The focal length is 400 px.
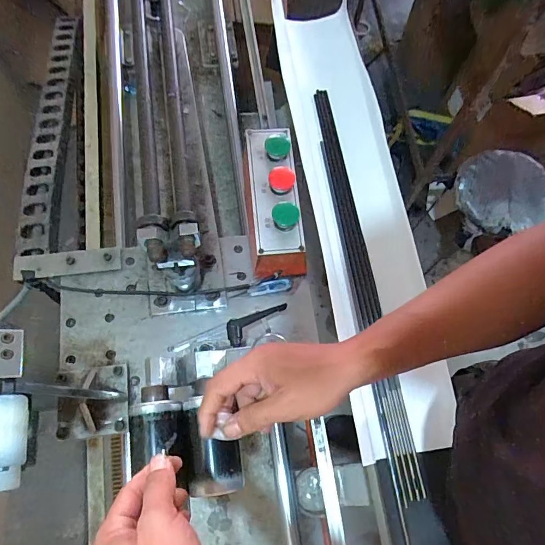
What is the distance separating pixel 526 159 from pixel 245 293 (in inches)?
40.79

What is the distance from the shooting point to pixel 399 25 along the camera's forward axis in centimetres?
185.3

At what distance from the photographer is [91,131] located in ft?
2.871

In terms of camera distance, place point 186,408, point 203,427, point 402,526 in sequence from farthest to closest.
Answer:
point 402,526 → point 186,408 → point 203,427

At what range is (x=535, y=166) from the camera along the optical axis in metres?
1.193

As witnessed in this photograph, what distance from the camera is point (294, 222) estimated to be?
579 mm

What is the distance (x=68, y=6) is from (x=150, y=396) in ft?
6.694

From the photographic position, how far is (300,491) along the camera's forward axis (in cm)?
64.0

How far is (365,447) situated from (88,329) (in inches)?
17.88

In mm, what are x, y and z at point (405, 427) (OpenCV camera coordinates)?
(194, 230, 558)

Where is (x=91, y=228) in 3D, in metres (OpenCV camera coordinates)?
(-0.351, -0.078, 0.794)

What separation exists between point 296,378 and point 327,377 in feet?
0.086

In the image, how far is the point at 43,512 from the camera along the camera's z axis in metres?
1.092

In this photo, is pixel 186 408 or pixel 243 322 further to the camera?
pixel 243 322

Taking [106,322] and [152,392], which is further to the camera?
[106,322]

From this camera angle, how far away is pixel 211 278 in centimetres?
63.5

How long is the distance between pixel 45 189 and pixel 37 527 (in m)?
0.991

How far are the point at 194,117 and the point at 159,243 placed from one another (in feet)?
1.186

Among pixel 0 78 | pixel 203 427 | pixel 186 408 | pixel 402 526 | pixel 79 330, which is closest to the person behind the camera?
pixel 203 427

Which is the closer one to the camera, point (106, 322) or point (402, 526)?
point (402, 526)

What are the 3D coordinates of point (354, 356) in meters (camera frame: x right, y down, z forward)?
(0.071, 0.075, 0.337)

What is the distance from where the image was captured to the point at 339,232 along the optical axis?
0.757m

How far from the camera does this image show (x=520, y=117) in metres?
1.271
